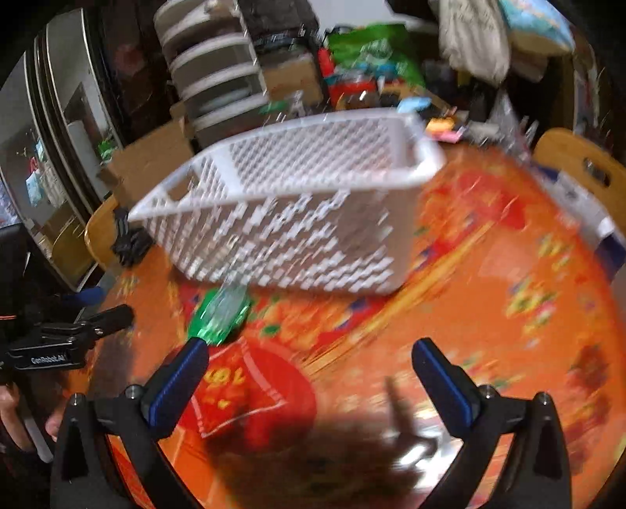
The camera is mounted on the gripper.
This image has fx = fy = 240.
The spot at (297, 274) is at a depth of 20.7 centimeters.
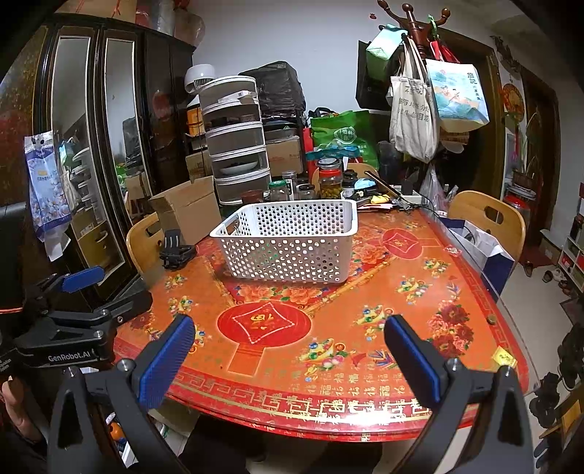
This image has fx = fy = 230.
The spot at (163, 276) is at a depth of 56.7 centimeters.
